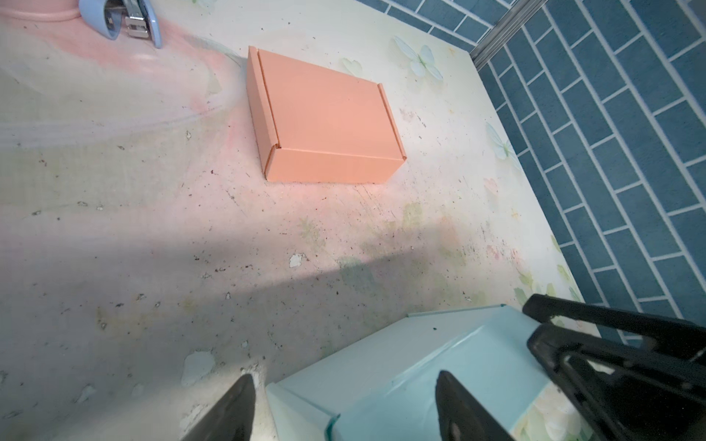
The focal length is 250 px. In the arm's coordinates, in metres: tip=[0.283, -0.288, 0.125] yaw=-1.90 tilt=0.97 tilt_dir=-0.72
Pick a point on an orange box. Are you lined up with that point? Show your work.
Orange box: at (327, 135)
Going straight down, the gripper lands at: (265, 370)
Gap right in the picture: about 0.023 m
Gap up in the picture: about 0.186 m
Picture right, in the arm's axes = (cos(yaw), sin(yaw)) = (cos(-1.90), sin(-1.90)) = (-0.323, -0.946)
Picture up, in the arm's axes = (-sin(yaw), cos(yaw)) = (0.946, -0.323)
Move = gap right * picture right + gap up * picture up = 0.023 * (-0.323, -0.946) + 0.186 * (0.946, -0.323) = (0.169, -0.082) m
Goal = tip + move = (0.283, -0.288) + (0.169, -0.082) = (0.452, -0.370) m
Distance to move = sqrt(0.169^2 + (-0.082)^2) = 0.188 m
Lined up (within 0.02 m)? 0.188 >= 0.02, so no
